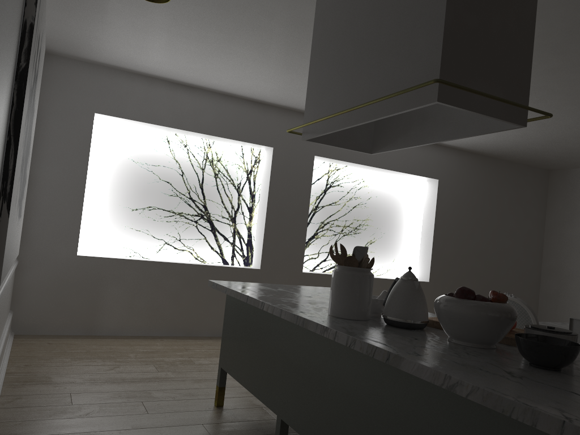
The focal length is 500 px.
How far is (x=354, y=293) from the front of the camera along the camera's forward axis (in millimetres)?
2000

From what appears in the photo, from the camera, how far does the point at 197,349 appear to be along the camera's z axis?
4292mm

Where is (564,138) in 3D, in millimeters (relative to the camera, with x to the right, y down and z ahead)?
(2872, -827, 5257)

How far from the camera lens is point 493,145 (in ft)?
19.4

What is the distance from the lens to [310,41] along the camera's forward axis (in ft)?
11.2

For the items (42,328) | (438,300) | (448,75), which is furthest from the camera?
(42,328)

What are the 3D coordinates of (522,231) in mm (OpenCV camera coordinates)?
(3169, 197, 6846)

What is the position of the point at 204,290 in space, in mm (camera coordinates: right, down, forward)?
(-833, 712, 4874)

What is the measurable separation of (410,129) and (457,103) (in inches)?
26.8

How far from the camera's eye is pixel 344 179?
6.06 meters

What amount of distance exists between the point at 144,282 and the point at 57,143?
56.3 inches

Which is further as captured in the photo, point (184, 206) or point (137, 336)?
point (184, 206)

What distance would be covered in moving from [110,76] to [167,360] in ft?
8.29

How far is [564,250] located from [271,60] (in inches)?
199

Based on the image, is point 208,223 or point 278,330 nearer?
point 278,330

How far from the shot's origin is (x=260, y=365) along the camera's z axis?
8.05 ft

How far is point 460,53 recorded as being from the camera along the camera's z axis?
5.20 feet

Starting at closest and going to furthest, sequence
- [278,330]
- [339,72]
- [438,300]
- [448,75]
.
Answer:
[448,75] → [438,300] → [339,72] → [278,330]

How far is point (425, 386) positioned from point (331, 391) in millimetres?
519

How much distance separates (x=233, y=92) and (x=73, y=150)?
1553mm

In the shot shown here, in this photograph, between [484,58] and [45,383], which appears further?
[45,383]

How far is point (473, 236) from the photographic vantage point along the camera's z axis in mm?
6445

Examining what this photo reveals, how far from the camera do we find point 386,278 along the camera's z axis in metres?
5.84
